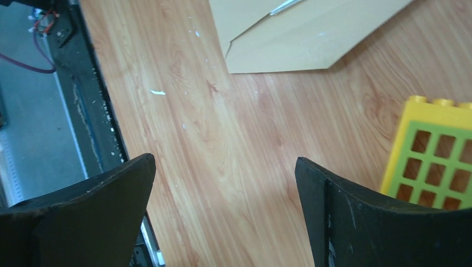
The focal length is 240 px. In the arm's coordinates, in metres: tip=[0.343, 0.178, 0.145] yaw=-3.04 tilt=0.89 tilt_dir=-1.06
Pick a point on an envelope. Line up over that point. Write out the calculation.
Envelope: pixel (295, 40)
Where the gripper would land: (283, 138)
Gap right in the picture ~ 0.016 m
Gap up in the picture ~ 0.103 m
Picture right, in the arm's axes = (cos(yaw), sin(yaw)) = (cos(-3.04), sin(-3.04)) = (-0.995, -0.101)
Picture up, in the arm's axes = (-sin(yaw), cos(yaw)) = (0.101, -0.995)
Move = gap right * picture right + gap up * picture up = 0.016 * (-0.995, -0.101) + 0.103 * (0.101, -0.995) = (-0.006, -0.104) m
Target = tip + move = (0.343, 0.178) + (-0.006, -0.104) = (0.337, 0.074) m
Distance to move = sqrt((-0.006)**2 + (-0.104)**2) = 0.104 m
Lined up to begin with (within 0.02 m)? 0.104 >= 0.02, so no
